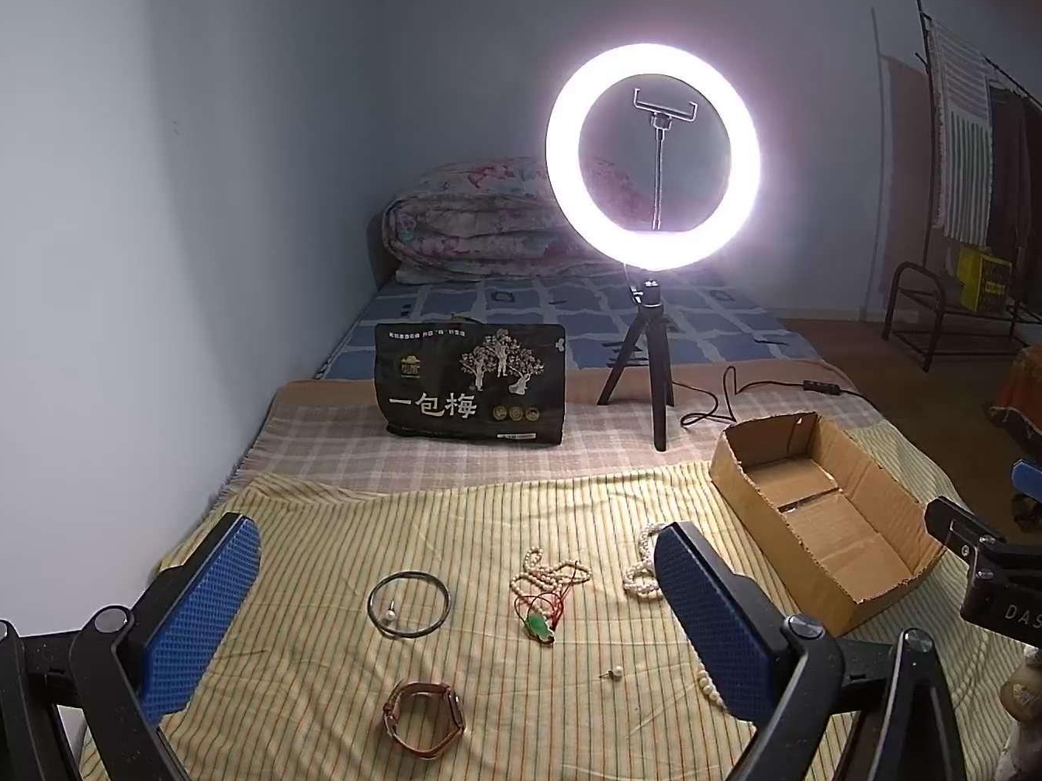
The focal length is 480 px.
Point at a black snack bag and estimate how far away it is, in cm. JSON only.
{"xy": [448, 380], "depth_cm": 58.9}
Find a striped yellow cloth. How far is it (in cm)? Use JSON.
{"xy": [582, 775], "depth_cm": 23.4}
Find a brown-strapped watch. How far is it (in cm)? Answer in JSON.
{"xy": [405, 691], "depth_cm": 29.9}
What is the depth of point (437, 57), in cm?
143.0
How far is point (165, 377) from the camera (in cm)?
45.8
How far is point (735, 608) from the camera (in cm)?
6.9
